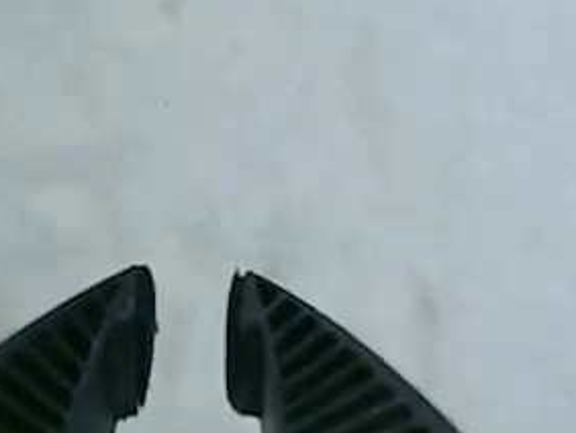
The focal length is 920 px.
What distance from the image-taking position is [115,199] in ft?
0.78

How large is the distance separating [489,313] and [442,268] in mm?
16

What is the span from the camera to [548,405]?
0.798ft

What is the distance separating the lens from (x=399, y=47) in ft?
0.92

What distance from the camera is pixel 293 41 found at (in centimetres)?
27.1

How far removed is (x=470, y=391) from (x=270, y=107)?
0.302ft

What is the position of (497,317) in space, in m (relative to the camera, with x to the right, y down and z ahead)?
(0.055, 0.026, 0.251)

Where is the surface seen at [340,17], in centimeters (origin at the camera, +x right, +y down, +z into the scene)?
(1.6, -6.0, 27.9)

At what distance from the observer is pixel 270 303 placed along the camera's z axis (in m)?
0.13

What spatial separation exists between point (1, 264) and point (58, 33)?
7.0cm

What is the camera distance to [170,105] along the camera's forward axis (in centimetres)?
25.1

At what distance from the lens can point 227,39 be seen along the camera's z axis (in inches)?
10.42

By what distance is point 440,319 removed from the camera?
246mm

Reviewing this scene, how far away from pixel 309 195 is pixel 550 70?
9.3 centimetres

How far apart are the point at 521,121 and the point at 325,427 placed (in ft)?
0.63

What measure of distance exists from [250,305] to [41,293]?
105 mm

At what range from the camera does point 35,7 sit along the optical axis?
0.831ft

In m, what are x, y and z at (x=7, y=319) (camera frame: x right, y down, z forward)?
(-0.067, 0.025, 0.216)
